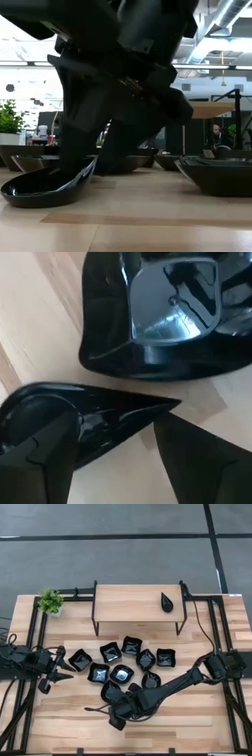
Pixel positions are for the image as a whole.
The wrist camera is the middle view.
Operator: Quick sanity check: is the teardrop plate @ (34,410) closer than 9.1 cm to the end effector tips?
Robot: yes
